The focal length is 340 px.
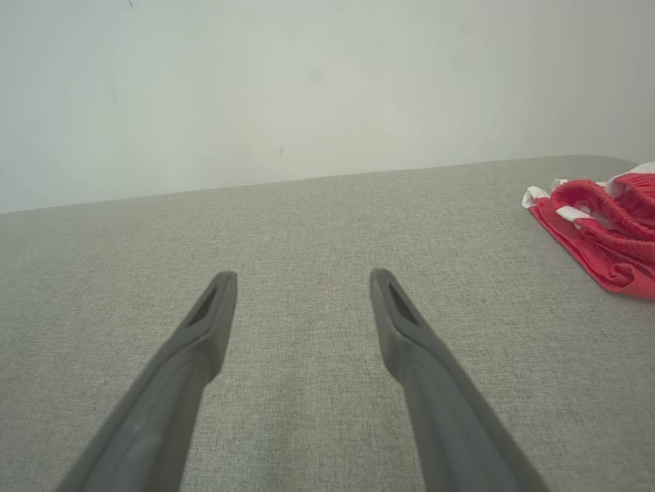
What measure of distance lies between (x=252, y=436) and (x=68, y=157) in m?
0.717

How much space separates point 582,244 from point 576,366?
0.113 meters

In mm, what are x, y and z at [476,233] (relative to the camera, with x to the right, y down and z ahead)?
(124, -10, 282)

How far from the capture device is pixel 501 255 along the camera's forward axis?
0.254 metres

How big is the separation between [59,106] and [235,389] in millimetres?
683

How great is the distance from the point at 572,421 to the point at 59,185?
0.862 m

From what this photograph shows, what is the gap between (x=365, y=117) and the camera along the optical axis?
58.0cm

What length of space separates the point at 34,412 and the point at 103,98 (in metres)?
0.581

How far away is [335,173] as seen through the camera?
2.056 ft

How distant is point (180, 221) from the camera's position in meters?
0.361

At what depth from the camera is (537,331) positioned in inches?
7.67

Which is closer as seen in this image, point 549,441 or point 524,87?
point 549,441

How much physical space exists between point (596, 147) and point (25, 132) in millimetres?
1041

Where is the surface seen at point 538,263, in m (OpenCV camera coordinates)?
(0.152, 0.013, 0.242)

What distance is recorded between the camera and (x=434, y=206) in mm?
330

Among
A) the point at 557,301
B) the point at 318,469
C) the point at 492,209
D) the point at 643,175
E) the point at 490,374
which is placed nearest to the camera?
the point at 318,469

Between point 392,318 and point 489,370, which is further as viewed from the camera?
point 489,370

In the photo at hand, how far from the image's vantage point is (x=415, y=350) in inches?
3.11

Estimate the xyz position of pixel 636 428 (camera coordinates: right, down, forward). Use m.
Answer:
(0.145, 0.085, 0.147)

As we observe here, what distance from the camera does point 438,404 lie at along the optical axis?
2.59 inches

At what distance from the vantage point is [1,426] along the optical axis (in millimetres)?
176

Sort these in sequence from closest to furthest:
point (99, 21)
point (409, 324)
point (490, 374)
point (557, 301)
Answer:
point (409, 324)
point (490, 374)
point (557, 301)
point (99, 21)

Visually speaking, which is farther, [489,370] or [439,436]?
[489,370]
